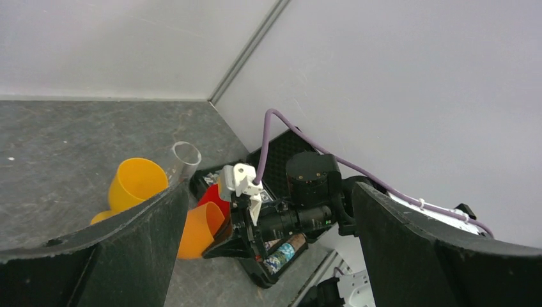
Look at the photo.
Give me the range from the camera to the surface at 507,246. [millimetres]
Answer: 67 millimetres.
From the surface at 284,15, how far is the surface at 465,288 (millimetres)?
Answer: 977 millimetres.
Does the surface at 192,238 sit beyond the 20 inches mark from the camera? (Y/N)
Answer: N.
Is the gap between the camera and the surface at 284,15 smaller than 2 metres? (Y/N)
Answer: Y.
